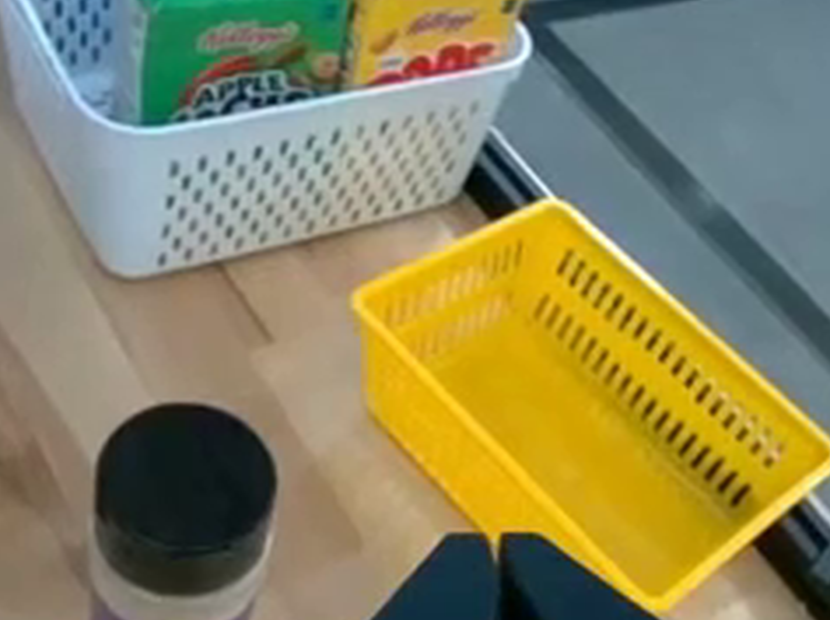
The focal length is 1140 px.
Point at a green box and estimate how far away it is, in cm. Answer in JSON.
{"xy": [232, 1], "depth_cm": 37.6}
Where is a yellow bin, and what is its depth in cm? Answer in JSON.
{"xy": [607, 439], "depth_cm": 45.4}
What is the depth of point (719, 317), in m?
1.74
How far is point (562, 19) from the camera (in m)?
2.17
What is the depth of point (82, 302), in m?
0.45
